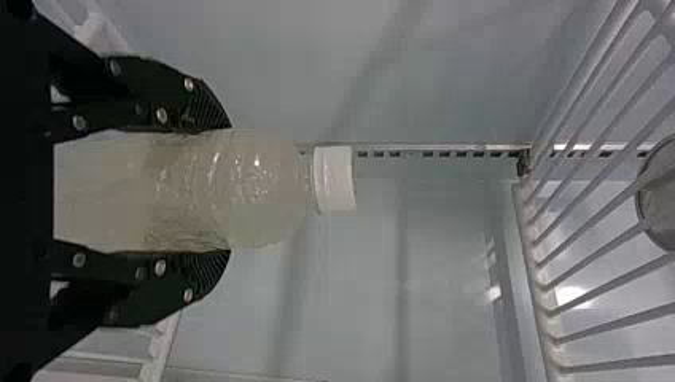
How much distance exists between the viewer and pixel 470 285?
281 mm

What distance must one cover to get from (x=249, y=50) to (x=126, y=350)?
0.241 meters

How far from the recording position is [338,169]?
139 millimetres

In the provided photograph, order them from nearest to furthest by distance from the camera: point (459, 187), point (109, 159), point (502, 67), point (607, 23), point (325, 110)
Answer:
point (109, 159) → point (607, 23) → point (502, 67) → point (325, 110) → point (459, 187)

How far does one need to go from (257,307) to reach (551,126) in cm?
26.8

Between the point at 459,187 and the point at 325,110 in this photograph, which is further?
the point at 459,187

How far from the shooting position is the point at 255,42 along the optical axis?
0.219 metres

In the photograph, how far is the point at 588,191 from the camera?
0.190 m

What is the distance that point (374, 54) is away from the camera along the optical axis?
0.719 feet

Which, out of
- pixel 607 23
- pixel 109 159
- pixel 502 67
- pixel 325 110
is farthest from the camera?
pixel 325 110

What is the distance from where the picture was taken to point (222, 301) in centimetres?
29.5

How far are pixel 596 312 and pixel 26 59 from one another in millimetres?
346

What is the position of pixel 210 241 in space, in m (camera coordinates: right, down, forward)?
(-0.054, 0.021, 0.141)

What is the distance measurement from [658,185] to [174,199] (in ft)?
0.644

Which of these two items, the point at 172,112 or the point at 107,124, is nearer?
the point at 107,124

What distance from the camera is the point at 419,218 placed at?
30.9cm

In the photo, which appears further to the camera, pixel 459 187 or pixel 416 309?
pixel 459 187

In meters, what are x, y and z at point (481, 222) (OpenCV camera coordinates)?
(0.121, 0.029, 0.302)

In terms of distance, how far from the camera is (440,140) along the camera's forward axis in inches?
11.24

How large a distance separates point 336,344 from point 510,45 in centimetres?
24.2

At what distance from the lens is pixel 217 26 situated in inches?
8.31

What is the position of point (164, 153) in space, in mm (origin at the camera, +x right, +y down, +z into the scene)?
(-69, -14, 133)

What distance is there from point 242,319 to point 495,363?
0.200m
